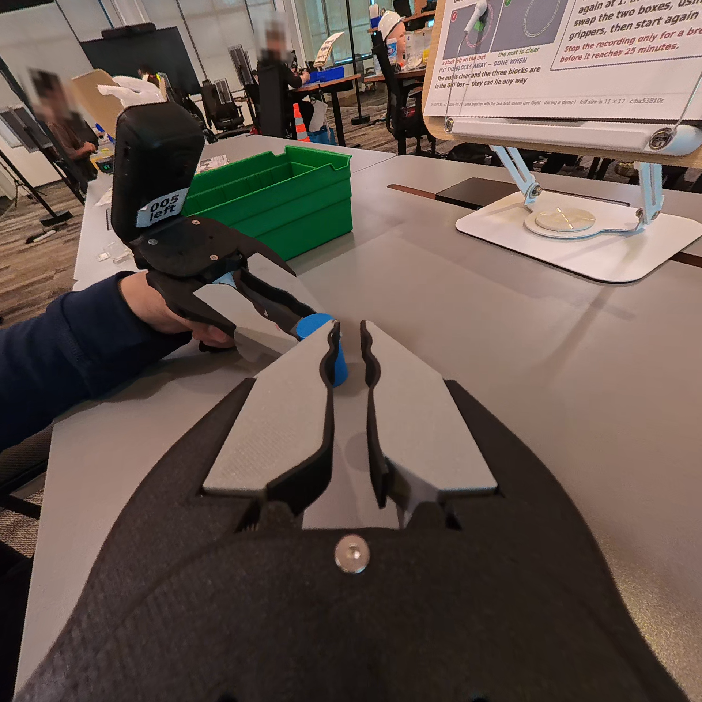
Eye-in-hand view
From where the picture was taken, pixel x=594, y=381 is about 21.8 centimeters away.
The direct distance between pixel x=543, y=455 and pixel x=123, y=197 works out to 31.8 centimeters.
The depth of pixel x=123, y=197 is 19.2 centimeters.
